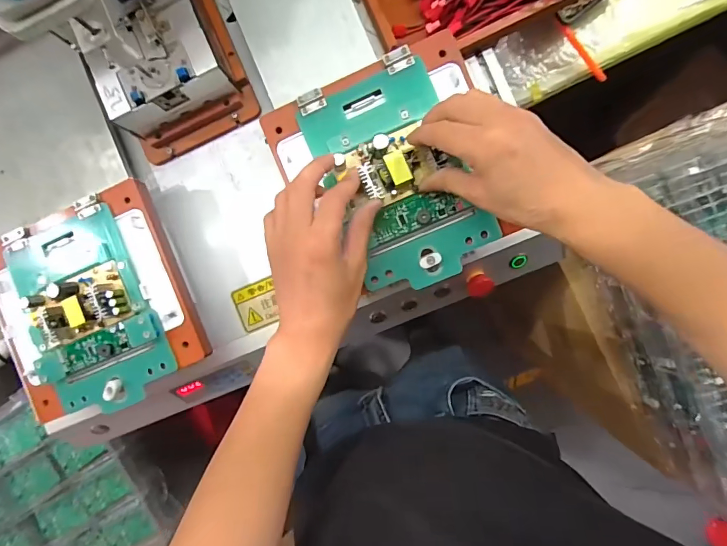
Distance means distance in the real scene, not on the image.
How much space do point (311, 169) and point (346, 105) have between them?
93mm

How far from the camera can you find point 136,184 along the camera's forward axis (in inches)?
16.12

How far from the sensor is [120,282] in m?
0.41

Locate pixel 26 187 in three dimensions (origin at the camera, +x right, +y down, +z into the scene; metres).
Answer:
(-0.402, -0.102, 0.475)

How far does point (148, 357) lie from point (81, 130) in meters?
0.26

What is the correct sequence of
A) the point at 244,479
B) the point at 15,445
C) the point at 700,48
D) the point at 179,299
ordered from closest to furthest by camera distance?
the point at 244,479 → the point at 179,299 → the point at 15,445 → the point at 700,48

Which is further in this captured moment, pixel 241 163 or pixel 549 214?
pixel 241 163

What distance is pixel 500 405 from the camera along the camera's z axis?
54.6cm

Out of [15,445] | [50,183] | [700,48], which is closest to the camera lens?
[50,183]

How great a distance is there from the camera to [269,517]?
31.7 cm

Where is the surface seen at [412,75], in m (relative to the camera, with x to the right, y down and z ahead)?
(0.045, -0.183, 0.390)

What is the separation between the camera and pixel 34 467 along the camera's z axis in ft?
2.37

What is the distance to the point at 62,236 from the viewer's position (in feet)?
1.36

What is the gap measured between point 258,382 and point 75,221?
26.5 centimetres

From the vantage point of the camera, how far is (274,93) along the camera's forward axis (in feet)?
1.44

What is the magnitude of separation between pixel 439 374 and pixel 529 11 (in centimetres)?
46.4

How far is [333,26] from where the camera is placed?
43.8 centimetres

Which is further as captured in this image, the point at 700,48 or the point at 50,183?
the point at 700,48

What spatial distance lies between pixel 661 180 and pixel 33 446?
1009mm

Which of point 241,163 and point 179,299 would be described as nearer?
point 179,299

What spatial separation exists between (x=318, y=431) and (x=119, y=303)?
0.37 meters

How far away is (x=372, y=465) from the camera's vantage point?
1.255 feet

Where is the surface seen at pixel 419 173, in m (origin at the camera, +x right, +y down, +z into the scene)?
(0.051, -0.091, 0.390)
